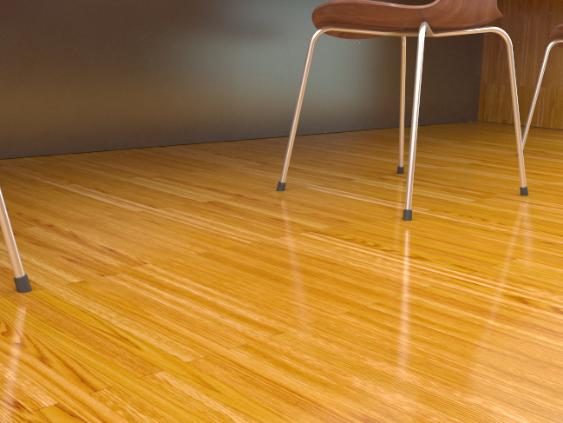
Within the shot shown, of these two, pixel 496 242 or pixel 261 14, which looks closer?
pixel 496 242

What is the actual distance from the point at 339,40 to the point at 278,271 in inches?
72.2

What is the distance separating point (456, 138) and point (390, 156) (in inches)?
23.4

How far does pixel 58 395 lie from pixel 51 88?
154cm

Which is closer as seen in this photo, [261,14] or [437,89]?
[261,14]

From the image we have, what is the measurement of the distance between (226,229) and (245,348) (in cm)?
53

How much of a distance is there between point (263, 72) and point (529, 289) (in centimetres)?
169

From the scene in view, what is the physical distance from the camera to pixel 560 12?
306 centimetres

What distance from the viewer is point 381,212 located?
149 centimetres

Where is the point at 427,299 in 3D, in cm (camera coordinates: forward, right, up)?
(98, 19, -11)

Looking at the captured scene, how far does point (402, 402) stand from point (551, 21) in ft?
9.09

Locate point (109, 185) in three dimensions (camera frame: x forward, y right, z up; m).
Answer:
(1.72, -0.38, 0.06)

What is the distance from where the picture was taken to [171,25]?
2306mm

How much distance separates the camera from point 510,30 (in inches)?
128

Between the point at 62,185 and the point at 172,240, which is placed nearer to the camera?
the point at 172,240

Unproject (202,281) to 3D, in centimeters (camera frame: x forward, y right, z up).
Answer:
(104, -11, -9)

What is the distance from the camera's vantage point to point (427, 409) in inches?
26.6

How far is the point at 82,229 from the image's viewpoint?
1.31 metres

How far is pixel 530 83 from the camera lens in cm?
320

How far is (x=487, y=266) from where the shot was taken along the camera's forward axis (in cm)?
113

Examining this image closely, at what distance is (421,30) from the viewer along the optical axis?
1.42 meters

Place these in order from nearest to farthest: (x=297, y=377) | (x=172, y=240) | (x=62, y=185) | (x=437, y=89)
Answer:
(x=297, y=377)
(x=172, y=240)
(x=62, y=185)
(x=437, y=89)

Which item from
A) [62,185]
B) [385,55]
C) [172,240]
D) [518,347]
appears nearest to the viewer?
[518,347]
